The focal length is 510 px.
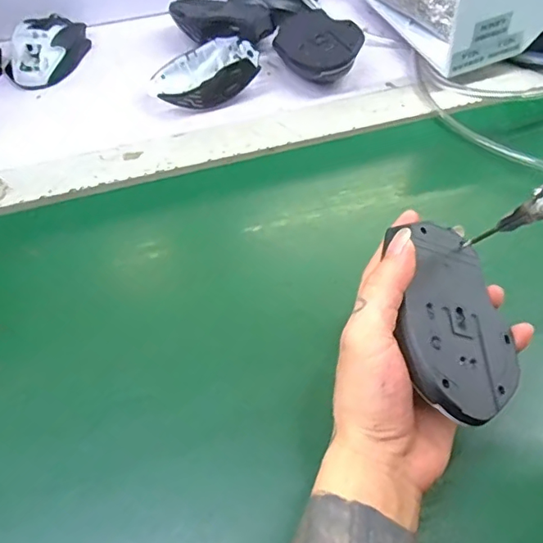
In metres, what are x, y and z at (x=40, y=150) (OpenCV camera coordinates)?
(-0.220, -0.115, 0.483)

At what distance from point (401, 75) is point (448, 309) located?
0.37 m

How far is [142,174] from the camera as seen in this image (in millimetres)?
467

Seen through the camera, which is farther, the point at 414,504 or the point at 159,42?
the point at 159,42

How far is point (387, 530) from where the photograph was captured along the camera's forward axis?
0.776ft

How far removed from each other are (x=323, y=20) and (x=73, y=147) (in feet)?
0.96

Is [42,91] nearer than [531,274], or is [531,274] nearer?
[531,274]

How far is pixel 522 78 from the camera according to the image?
554mm

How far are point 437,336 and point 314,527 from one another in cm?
10.9

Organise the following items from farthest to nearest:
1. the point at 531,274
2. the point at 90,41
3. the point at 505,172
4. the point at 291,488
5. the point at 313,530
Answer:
the point at 90,41
the point at 505,172
the point at 531,274
the point at 291,488
the point at 313,530

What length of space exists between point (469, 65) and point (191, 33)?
0.30 meters

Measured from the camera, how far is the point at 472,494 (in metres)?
0.30

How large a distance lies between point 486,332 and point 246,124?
32.1cm

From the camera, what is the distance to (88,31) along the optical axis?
0.61 metres

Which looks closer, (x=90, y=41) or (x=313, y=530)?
(x=313, y=530)

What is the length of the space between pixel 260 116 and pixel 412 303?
32.0cm

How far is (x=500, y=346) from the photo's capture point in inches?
11.10

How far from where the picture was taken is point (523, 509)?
0.964 feet

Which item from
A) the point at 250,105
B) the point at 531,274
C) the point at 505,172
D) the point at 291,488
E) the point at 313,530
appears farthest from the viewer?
the point at 250,105

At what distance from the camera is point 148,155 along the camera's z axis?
1.576 ft

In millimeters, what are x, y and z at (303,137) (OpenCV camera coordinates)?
(31, -131, 500)

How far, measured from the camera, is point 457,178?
483mm

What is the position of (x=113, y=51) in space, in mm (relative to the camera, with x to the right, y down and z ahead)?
(-184, -257, 593)
